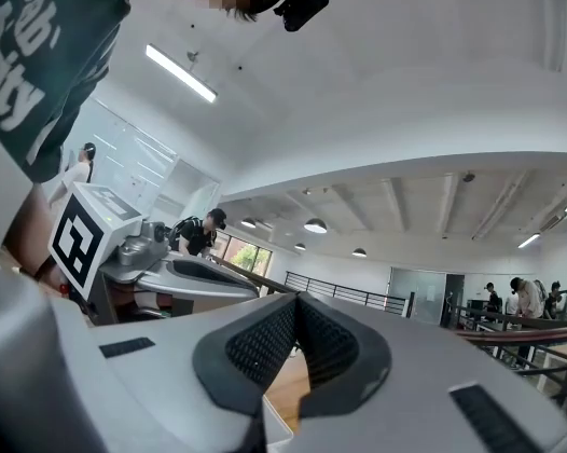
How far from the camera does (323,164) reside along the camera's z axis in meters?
1.554

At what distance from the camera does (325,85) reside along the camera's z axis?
6.030 ft

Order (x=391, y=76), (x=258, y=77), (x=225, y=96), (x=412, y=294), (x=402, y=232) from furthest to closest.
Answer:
(x=402, y=232) > (x=412, y=294) > (x=225, y=96) > (x=258, y=77) > (x=391, y=76)

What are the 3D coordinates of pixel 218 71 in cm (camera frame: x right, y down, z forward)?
(-114.0, -249.3, 193.7)

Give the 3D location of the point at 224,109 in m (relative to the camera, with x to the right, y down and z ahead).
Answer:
(-1.153, -2.169, 2.568)

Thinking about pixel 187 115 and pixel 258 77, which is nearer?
pixel 258 77

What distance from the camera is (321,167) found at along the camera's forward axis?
5.106ft

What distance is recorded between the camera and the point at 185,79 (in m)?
1.347

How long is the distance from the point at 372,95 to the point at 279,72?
55.41 inches

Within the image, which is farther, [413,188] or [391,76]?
[413,188]

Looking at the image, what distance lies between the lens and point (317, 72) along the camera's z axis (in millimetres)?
1683

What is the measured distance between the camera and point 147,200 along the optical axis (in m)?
2.251

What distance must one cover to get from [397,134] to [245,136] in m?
2.959

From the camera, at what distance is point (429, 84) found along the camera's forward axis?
3.041ft

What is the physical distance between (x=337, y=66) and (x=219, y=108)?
86.34 inches

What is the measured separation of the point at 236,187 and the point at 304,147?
4.748ft

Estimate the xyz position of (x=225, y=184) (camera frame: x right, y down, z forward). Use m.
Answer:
(-1.138, -0.797, 3.060)

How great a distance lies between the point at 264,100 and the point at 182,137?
159.7 centimetres

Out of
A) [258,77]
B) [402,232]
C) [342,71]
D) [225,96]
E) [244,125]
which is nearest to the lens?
[342,71]

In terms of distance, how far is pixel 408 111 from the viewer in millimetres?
1056

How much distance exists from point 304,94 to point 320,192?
2386mm

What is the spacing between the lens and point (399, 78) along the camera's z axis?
1.208 metres

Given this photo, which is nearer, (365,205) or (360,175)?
(360,175)
